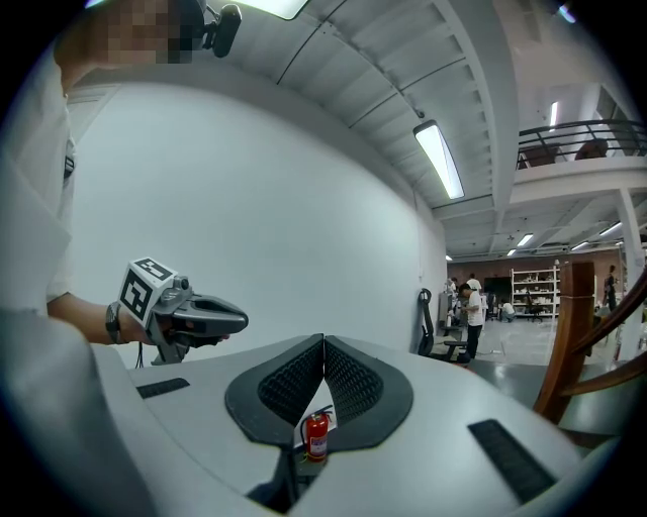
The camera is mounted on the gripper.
Input: Need the closer of the spot at (233,180) and the spot at (312,309) to the camera.
Output: Pretty sure it's the spot at (233,180).
Input: Guess how far the spot at (230,188) is from the lens. Answer in cm.
Output: I'd say 57.9 cm.
Input: How far is the spot at (359,228) from the spot at (230,188)? Answer in cm.
Output: roughly 83.4 cm
Input: How far is the spot at (397,181) from me, looking through this camera? Answer in cm.
Output: It's about 161.2 cm away.
Input: Tell me the distance from the viewpoint to the spot at (287,162). Answer in cm.
Output: Somewhere near 75.6 cm.
Input: closer one? the spot at (359,228) / the spot at (288,174)
Output: Should be the spot at (288,174).
Input: how far is the spot at (233,180) from the spot at (397,181) in real life
Answer in cm.
Output: Around 175.2 cm, point to point.
